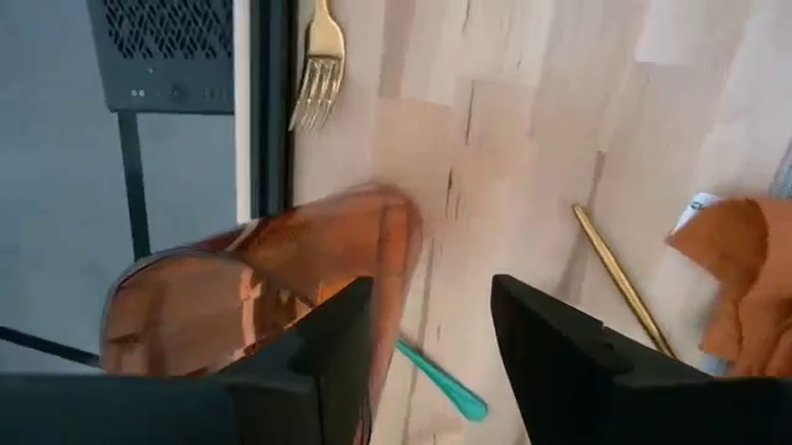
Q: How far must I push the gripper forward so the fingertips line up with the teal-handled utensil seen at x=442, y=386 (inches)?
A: Approx. 5.1 in
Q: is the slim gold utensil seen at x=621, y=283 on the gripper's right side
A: Yes
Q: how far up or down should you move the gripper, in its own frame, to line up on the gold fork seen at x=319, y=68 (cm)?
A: Up: 6.2 cm
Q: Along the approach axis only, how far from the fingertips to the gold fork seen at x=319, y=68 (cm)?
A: Approx. 15.5 cm
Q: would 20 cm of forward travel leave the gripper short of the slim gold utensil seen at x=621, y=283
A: No
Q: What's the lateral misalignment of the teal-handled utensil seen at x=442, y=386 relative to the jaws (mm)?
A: Right: 20 mm
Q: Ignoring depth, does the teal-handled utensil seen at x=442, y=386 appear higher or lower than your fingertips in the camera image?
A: Lower
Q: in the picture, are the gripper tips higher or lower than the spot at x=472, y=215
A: Lower
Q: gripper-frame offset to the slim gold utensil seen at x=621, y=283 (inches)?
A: Right: 4.6 in, down: 2.1 in and forward: 4.2 in
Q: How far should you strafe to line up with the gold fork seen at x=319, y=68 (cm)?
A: Left: 5.7 cm
